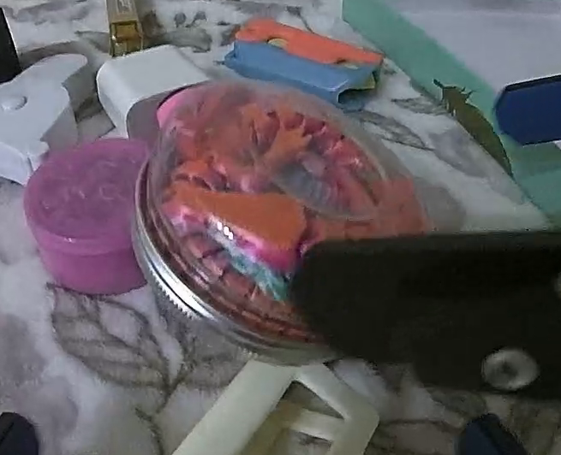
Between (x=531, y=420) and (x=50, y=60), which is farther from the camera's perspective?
(x=50, y=60)

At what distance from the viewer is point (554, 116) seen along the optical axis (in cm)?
13.7

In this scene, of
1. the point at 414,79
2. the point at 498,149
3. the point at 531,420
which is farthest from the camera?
the point at 414,79

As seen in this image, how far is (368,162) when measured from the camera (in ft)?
0.405

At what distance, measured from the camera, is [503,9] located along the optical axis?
0.352m

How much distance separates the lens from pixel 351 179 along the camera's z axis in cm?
11.7

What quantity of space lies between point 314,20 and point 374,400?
0.787 ft

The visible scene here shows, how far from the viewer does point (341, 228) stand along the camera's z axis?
0.348ft

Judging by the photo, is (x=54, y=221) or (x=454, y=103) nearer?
(x=54, y=221)

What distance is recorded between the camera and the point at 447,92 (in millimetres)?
240

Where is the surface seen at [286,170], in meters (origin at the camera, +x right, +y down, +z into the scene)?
(0.001, -0.012, 0.110)

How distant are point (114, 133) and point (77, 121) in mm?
22

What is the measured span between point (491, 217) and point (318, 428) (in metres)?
0.113

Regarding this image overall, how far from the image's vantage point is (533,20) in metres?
0.357

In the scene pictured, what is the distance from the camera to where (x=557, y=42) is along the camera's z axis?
33.3 cm

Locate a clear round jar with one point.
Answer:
(271, 215)

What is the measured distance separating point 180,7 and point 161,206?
0.249m

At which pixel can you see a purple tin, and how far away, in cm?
(88, 221), 14.5 cm

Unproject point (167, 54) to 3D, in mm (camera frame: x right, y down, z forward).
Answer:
(-48, -75, 215)
